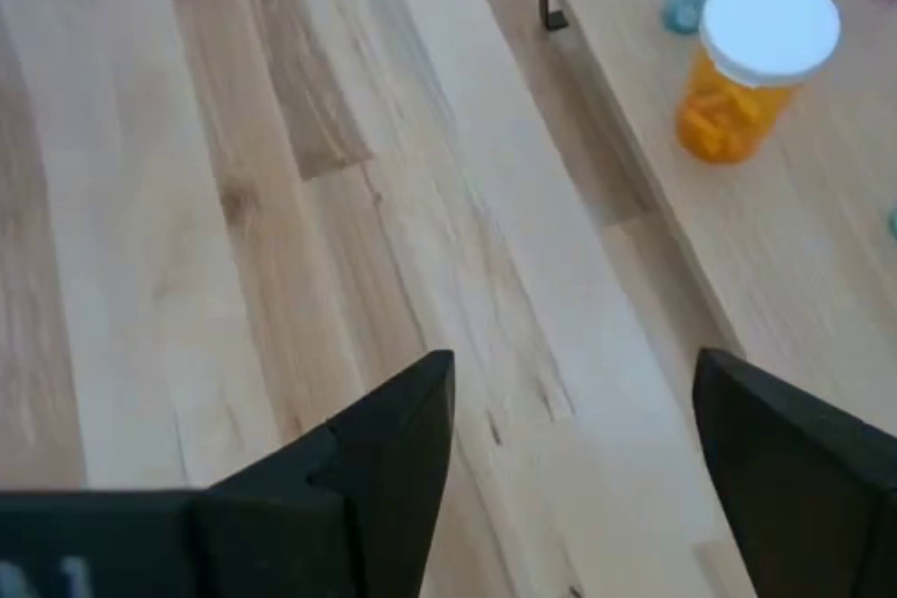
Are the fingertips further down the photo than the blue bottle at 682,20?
yes

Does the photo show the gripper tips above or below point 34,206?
below

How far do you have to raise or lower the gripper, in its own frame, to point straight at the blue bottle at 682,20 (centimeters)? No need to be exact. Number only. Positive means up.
7

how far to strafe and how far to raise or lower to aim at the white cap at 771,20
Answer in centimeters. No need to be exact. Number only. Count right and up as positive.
7, 7

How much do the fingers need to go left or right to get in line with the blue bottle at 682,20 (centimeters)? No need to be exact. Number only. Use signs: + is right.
6

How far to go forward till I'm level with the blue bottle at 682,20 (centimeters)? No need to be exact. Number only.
20

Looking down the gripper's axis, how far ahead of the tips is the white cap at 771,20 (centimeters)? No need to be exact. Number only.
12

